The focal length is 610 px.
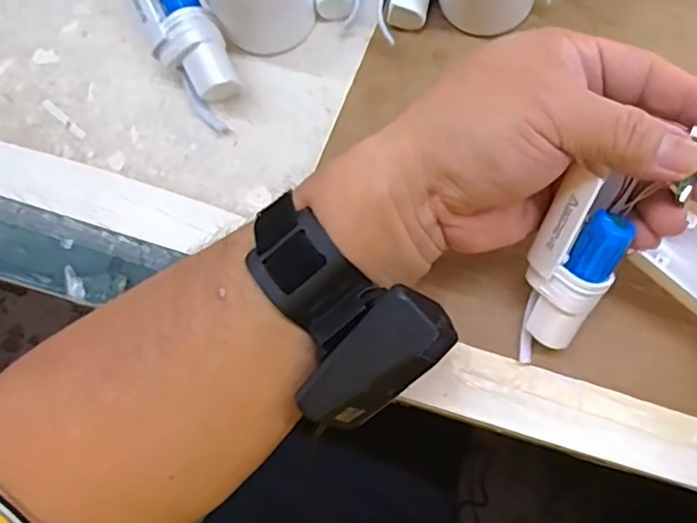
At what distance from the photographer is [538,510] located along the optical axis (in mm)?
896

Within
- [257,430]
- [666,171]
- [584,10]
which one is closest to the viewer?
[666,171]

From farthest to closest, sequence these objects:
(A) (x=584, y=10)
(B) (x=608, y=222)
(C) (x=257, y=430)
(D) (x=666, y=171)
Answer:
(A) (x=584, y=10), (C) (x=257, y=430), (B) (x=608, y=222), (D) (x=666, y=171)

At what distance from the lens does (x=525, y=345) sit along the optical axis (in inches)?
11.46

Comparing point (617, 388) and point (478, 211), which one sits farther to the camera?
point (617, 388)

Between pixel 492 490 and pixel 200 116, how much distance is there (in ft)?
2.586

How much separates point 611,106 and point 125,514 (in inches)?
10.19

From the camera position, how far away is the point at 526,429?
0.284 m

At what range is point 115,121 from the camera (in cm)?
38.5

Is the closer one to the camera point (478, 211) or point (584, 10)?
point (478, 211)

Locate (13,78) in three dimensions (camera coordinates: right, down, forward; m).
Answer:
(-0.192, -0.106, 0.408)

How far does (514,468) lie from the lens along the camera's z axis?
3.049 feet

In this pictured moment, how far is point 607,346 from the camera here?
11.16 inches

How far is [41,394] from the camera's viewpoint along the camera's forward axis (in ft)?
0.899

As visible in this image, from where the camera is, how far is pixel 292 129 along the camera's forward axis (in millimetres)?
359

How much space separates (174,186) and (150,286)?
9.7 centimetres

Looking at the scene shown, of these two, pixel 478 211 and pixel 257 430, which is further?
pixel 257 430

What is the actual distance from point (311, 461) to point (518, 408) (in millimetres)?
239

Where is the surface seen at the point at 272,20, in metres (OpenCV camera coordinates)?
(-0.039, -0.133, 0.362)

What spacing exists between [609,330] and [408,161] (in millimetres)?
137

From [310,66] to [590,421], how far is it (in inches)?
10.03

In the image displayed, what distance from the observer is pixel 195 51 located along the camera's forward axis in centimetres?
35.5

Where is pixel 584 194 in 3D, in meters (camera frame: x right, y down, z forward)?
(0.097, -0.027, 0.238)
